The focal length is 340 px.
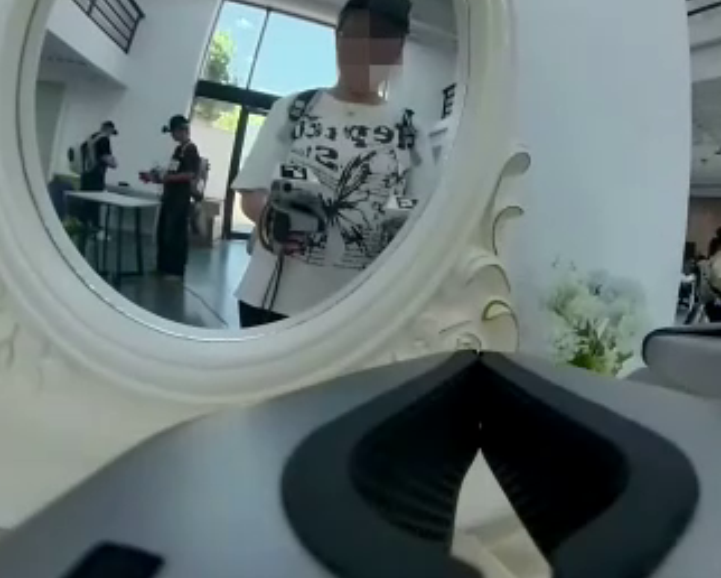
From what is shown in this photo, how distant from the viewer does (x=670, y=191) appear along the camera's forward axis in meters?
0.50

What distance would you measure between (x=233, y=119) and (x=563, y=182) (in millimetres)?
409

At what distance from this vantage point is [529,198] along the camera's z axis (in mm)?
375

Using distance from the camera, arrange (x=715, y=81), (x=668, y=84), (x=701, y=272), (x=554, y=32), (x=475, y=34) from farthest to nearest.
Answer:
(x=701, y=272)
(x=715, y=81)
(x=668, y=84)
(x=554, y=32)
(x=475, y=34)

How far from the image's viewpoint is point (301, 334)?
32.9 centimetres

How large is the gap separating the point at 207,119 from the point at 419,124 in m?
0.21

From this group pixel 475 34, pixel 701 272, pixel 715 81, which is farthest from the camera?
pixel 701 272

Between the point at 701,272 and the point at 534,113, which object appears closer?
the point at 534,113

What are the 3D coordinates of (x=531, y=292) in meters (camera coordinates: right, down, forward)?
(0.216, 0.013, 0.407)

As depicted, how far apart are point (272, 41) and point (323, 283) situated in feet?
0.81

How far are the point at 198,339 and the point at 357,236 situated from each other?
6.94 inches

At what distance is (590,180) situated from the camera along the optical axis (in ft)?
1.32

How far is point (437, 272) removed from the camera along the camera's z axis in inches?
13.06

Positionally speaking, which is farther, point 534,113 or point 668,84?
point 668,84

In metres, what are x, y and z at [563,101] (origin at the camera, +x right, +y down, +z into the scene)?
(0.266, -0.249, 0.353)

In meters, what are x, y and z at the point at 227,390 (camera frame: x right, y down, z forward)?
(-0.119, 0.091, 0.321)

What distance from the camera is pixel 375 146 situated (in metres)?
0.33

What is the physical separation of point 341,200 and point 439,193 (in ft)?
0.32

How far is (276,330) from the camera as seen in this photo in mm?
335

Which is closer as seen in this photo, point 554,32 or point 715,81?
point 554,32

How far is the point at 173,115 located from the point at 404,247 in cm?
25.6

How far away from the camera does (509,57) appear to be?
0.28 metres

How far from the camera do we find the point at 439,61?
0.30m
